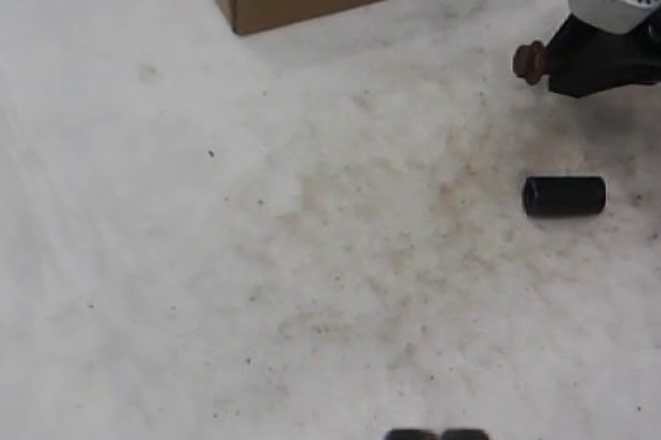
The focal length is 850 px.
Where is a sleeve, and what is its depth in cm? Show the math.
Pixel: (561, 195)
Opposite edges: (522, 197), (604, 197)
Size in pixels = 604 - 522 = 82 px
Actual size ≈ 3.7 cm
Distance from the camera = focal length · actual size / size in pixels = 850 · 3.7 / 82 = 38.4 cm
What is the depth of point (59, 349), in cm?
31.6
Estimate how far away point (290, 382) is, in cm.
32.5
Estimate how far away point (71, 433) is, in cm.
30.1
